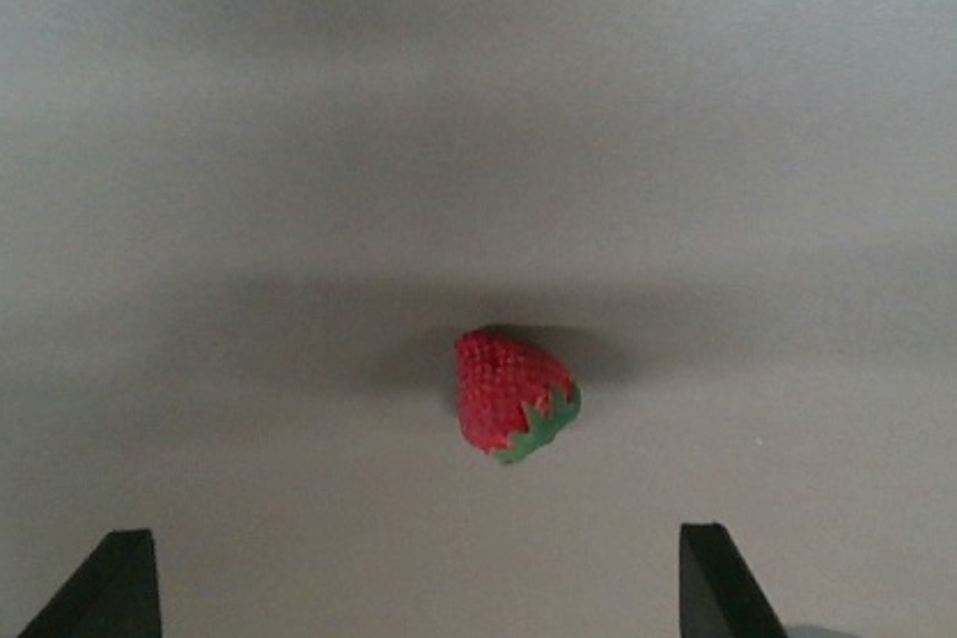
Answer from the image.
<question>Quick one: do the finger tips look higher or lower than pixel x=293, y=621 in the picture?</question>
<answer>higher</answer>
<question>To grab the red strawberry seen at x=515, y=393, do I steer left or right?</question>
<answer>right</answer>
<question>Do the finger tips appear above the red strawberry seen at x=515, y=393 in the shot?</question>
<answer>no</answer>
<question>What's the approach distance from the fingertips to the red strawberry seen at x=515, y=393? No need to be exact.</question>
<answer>8 cm</answer>
